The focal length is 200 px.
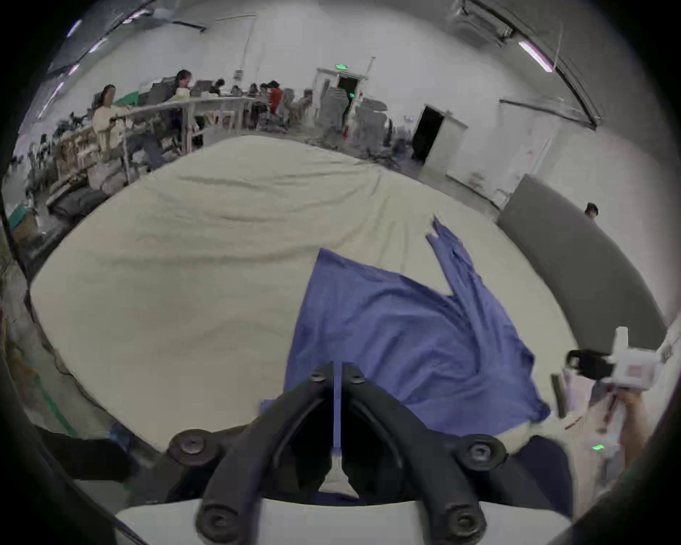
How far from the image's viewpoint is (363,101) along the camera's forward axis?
2.158 meters

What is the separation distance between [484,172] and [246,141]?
8.281m

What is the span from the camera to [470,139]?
17.034 ft

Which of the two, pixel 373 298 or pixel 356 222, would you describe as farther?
pixel 356 222

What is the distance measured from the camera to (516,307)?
0.521m

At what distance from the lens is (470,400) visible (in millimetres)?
252

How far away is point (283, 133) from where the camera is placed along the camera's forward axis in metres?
3.905

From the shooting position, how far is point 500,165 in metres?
5.494

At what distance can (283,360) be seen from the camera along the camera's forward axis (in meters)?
0.243

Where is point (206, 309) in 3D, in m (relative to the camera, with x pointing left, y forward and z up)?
(0.193, 0.253, -0.053)

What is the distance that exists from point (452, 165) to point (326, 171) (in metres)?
7.409

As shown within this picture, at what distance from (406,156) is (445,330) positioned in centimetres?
612.2

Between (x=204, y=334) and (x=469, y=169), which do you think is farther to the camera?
(x=469, y=169)

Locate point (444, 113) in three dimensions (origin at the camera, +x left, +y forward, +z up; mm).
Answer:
(-3379, 4796, 5192)

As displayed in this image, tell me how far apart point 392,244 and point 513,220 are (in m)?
1.352

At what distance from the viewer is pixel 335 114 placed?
2956 millimetres

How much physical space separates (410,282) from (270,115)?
4.824 metres

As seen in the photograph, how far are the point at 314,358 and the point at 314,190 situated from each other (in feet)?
1.740

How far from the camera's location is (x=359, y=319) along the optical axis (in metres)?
0.320

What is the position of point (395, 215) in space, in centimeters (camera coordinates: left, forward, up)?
(-18.6, 66.2, 19.2)

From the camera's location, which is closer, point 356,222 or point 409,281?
point 409,281

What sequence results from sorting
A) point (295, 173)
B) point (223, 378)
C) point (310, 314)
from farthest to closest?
point (295, 173) > point (310, 314) > point (223, 378)

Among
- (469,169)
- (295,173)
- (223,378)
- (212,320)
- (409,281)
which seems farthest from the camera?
(469,169)
